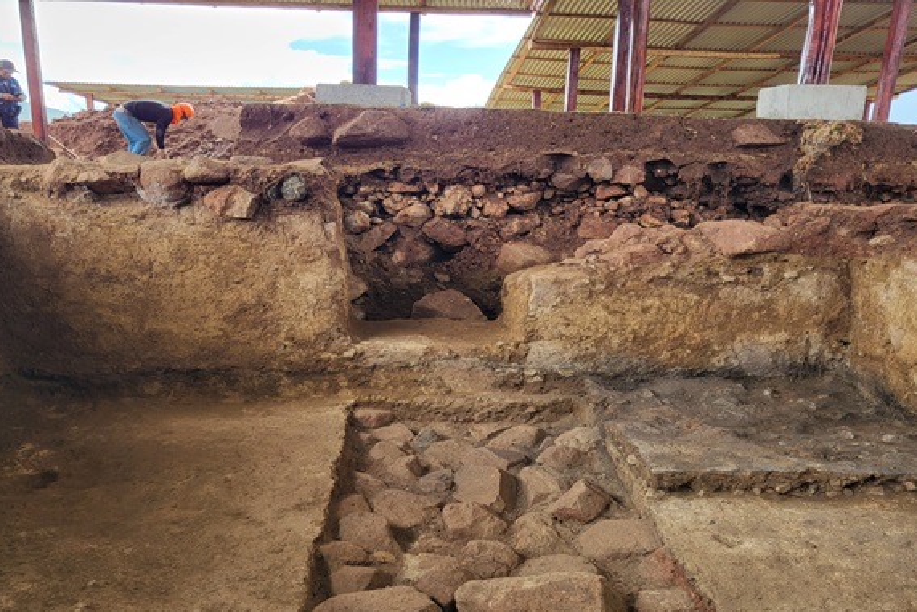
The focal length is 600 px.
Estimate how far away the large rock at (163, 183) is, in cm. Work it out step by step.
Endpoints: (136, 189), (191, 189)
True size ≈ 24.5 cm
Size in the image = 191 − 136 = 55 px
Distance = focal length × true size / size in the image = 600 × 24.5 / 55 = 267.3 cm
